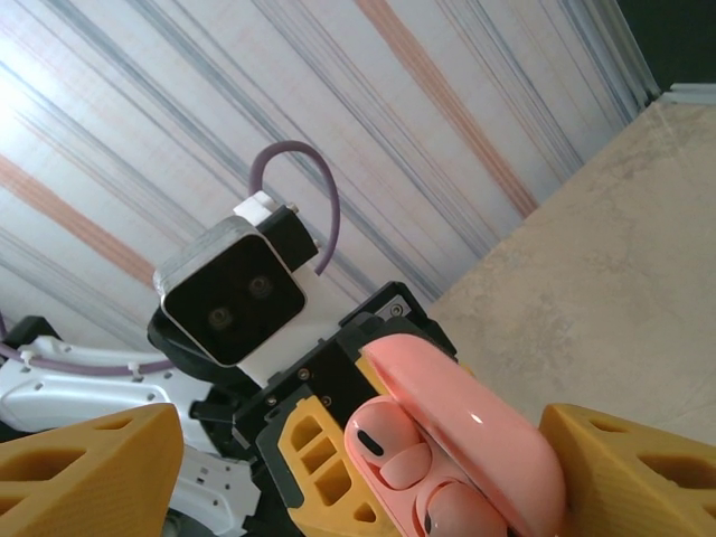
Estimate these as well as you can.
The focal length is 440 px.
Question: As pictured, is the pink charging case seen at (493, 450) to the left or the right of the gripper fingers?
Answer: right

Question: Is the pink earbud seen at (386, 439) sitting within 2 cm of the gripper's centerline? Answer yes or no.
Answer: yes

